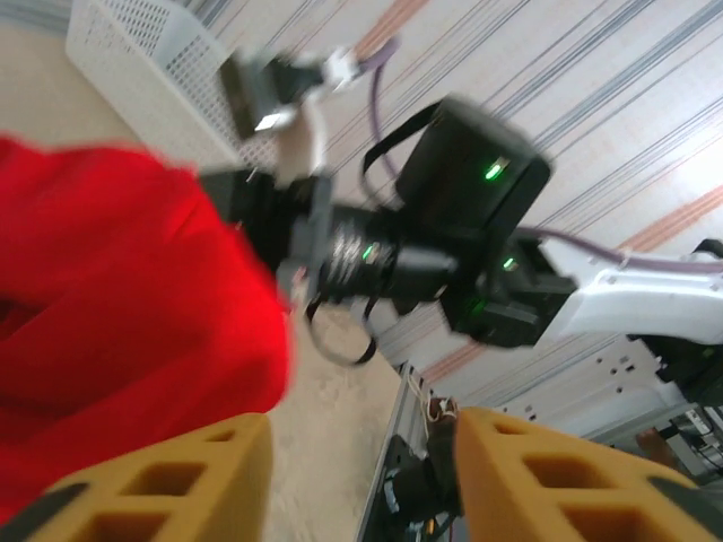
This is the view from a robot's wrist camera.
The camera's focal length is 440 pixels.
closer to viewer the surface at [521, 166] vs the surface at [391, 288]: The surface at [521, 166]
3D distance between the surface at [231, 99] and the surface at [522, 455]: 21.3 centimetres
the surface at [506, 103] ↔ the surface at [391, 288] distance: 56.0 centimetres
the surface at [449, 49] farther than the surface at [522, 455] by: 61.7 centimetres
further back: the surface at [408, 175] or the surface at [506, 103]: The surface at [506, 103]
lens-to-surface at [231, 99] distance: 22.3 centimetres
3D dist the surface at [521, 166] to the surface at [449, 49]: 56.1 centimetres
